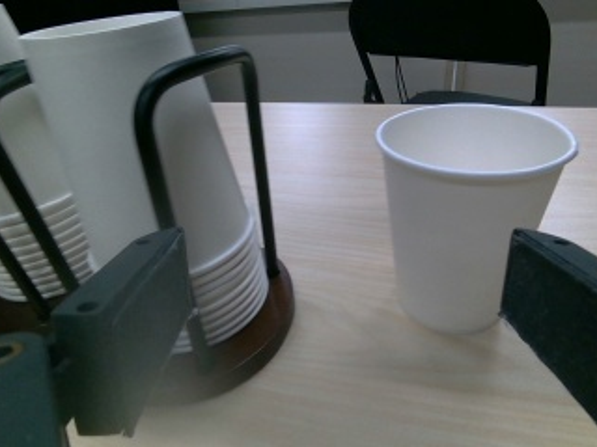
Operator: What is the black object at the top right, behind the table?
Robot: A chair
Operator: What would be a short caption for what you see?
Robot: Gripper near paper cups on a table
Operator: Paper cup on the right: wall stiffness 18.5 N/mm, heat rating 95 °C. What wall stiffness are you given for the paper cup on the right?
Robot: 18.5 N/mm
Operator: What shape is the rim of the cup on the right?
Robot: Round
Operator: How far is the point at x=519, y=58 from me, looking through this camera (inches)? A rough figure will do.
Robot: About 31 in from the camera.
